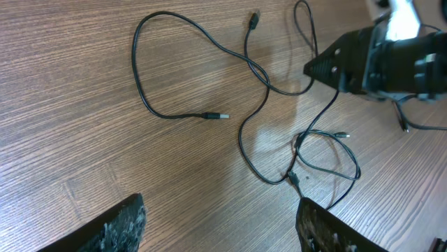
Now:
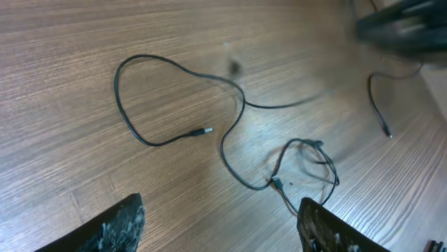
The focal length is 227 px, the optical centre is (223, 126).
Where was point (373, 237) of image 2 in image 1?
[384, 235]
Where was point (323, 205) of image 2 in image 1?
[337, 202]
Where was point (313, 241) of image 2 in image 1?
on the gripper
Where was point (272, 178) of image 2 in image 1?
[288, 173]
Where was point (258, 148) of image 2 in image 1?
[275, 138]
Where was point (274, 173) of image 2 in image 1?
[290, 166]
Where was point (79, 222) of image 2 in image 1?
[74, 218]
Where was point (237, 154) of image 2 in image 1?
[253, 143]
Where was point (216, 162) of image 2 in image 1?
[231, 151]
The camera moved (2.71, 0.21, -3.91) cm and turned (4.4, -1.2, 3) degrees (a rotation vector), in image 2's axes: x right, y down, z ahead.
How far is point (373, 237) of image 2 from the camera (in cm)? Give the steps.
Same point in image 1: (384, 235)
Lens distortion: small
Corrected for the turn = (384, 235) rotated by (-4.4, 1.2, -3) degrees = (404, 250)
Disparity in x = 404 − 373 = 31 px
Pixels from centre = 404 − 223 = 181 px
Depth = (focal length × move right − pixels from centre × move ahead) / disparity = (227 × 2.71 − 181 × (-3.91)) / 31 = (615.17 − (-707.71)) / 31 = 1322.88 / 31 = 42.7 cm
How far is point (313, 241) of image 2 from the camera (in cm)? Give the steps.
Same point in image 1: it moves with the camera, so can't triangulate
Depth ≈ 8.1 cm
